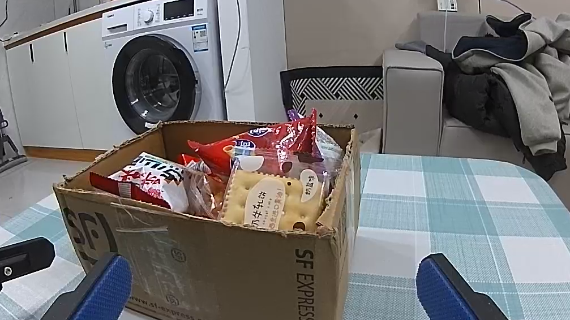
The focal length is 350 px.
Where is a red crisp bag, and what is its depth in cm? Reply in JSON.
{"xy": [294, 137], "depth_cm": 26.9}
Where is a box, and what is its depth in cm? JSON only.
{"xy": [272, 290], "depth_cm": 19.5}
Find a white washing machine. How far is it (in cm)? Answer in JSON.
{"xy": [162, 45], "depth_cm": 157.0}
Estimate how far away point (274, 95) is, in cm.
205.6
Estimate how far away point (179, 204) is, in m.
0.263
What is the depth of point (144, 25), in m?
1.629
